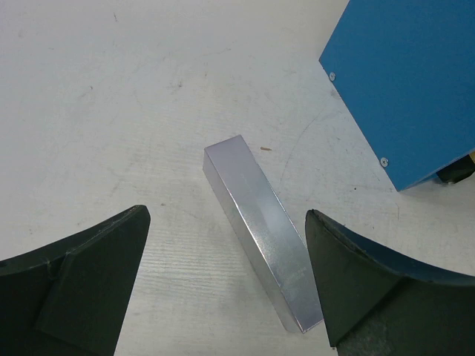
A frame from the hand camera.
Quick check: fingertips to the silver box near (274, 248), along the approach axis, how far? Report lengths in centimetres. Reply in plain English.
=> The forward offset of the silver box near (274, 248) from the gripper's fingertips along the tool axis is 2.4 cm.
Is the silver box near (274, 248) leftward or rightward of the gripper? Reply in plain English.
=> With the gripper as reference, the silver box near (274, 248) sits to the right.
